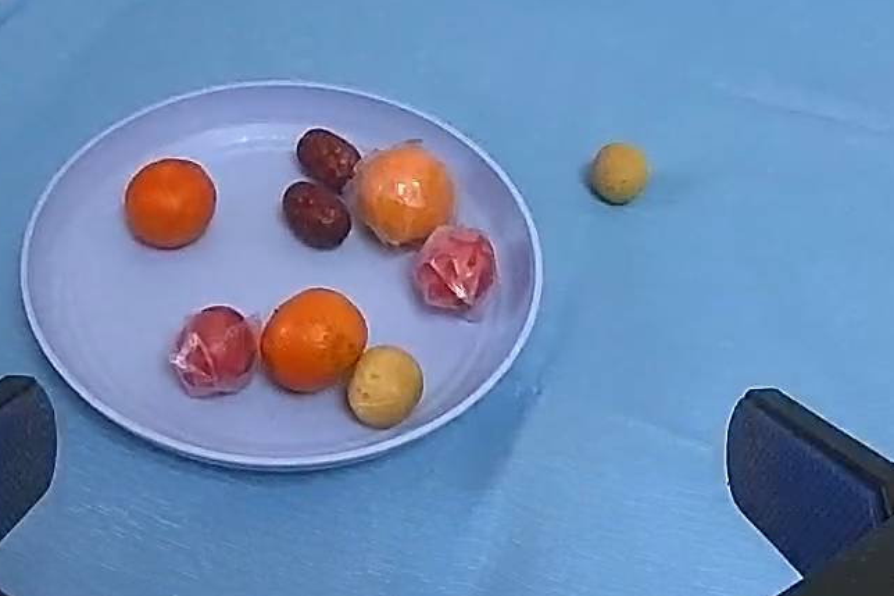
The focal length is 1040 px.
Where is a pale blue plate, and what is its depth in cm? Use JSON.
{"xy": [104, 304], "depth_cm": 38.2}
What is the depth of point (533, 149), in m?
0.475
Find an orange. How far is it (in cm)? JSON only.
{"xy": [313, 335], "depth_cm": 34.5}
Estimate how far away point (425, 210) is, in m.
0.404
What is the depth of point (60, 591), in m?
0.296
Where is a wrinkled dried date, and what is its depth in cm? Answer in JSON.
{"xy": [313, 210], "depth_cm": 41.0}
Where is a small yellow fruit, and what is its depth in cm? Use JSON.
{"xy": [389, 379], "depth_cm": 34.3}
